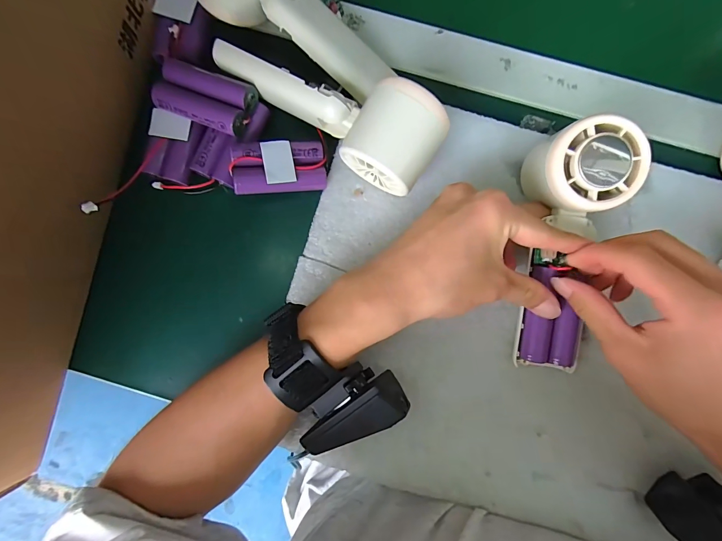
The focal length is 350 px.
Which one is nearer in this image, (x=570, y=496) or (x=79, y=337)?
(x=570, y=496)

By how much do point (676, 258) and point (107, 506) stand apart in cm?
33.2

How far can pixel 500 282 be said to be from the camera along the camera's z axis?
0.21m

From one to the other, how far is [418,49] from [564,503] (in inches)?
13.85

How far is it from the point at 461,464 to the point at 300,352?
149 mm

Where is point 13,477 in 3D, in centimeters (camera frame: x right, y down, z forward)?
(-24.0, 14.3, 24.0)

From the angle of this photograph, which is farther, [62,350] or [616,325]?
[62,350]

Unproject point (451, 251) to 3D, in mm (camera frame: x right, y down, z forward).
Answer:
(49, -10, 191)

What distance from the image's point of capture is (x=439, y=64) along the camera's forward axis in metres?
0.27

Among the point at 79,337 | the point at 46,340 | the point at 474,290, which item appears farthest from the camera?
the point at 79,337

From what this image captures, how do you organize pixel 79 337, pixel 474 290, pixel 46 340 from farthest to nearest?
pixel 79 337 > pixel 46 340 > pixel 474 290

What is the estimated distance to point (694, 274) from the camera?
0.17m

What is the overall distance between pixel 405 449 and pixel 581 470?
0.12 m

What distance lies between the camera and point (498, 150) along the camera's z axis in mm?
261

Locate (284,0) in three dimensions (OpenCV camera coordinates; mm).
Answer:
(-51, -182, 234)

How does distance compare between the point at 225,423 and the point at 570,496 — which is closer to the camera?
the point at 225,423

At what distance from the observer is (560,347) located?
238 mm

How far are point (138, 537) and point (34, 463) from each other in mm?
145

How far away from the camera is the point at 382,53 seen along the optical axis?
276mm

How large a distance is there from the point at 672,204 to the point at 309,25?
0.29m

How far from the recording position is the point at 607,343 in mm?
204

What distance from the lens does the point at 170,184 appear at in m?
0.27

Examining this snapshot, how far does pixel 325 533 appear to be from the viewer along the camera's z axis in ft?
0.73
